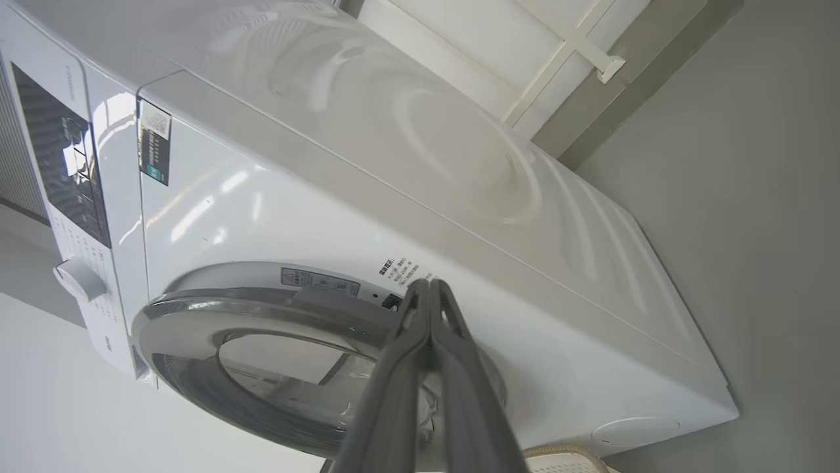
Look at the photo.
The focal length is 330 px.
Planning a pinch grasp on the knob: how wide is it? roughly 5.1 cm
